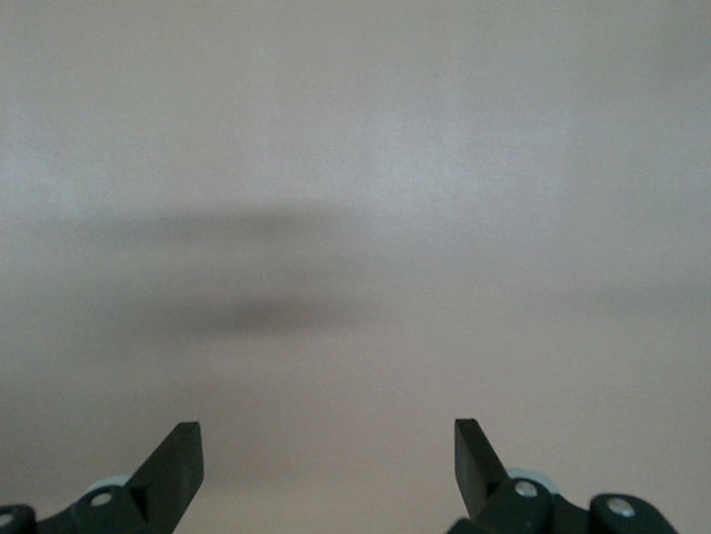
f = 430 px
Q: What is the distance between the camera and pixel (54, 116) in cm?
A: About 40.6 centimetres.
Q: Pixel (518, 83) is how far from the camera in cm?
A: About 41.7 centimetres.
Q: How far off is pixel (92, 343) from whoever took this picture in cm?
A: About 44.3 centimetres.
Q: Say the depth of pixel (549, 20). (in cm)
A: About 40.9 centimetres.
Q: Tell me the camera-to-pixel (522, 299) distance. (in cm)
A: About 45.3 centimetres.
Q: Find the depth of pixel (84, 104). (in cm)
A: About 40.6 centimetres.
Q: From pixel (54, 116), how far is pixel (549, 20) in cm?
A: About 48.2 centimetres.
